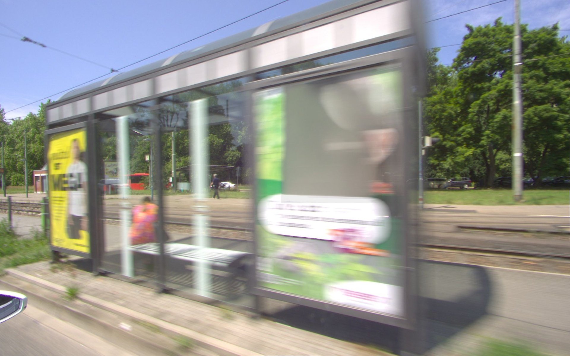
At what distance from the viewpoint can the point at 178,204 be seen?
18379 millimetres

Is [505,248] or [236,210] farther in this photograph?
[236,210]

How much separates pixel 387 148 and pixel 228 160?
5964 centimetres

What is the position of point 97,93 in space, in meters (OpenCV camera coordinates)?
(-2.55, -1.17, 3.96)

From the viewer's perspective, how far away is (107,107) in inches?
152

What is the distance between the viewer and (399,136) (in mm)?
2004

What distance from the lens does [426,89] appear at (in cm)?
263

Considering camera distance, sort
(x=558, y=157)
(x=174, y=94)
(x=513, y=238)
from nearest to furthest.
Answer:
(x=174, y=94) → (x=513, y=238) → (x=558, y=157)

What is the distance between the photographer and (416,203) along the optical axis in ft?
6.45

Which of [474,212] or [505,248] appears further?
[474,212]

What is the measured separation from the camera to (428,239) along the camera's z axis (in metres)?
6.99

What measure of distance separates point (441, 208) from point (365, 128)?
41.4ft

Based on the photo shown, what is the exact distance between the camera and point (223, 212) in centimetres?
1371

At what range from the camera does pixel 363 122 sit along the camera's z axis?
84.9 inches

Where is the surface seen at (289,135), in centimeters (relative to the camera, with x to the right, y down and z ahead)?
(3, -39, 249)

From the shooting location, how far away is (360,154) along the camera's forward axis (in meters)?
2.18

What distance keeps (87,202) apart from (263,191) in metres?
3.00

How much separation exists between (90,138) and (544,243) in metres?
8.69

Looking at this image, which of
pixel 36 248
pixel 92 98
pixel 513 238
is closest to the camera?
pixel 92 98

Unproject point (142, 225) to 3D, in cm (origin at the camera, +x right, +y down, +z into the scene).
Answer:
(-200, 57, 407)

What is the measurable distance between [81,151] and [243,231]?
212 inches

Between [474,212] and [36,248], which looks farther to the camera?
[474,212]

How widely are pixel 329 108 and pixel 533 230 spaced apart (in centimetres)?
831
